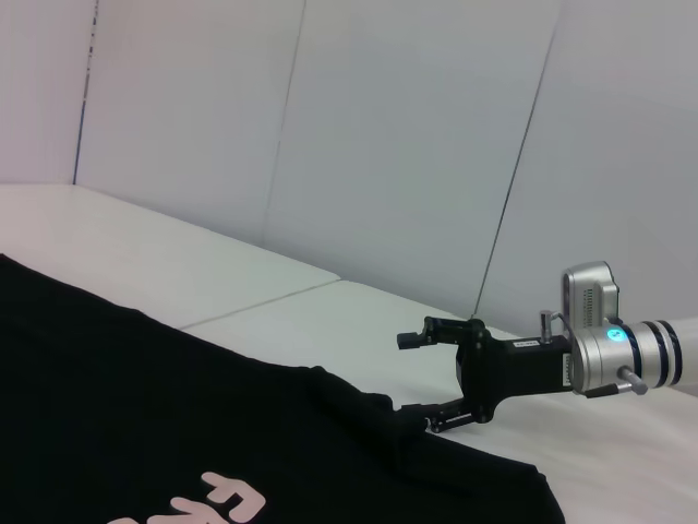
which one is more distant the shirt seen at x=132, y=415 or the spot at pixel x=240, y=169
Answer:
spot at pixel x=240, y=169
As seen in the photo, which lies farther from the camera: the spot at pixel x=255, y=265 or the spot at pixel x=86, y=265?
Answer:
spot at pixel x=255, y=265
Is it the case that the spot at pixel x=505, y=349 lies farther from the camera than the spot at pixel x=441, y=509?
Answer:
Yes
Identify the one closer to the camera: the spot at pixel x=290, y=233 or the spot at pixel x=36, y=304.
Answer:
spot at pixel x=36, y=304
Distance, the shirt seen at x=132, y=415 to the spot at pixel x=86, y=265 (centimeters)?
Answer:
34.8
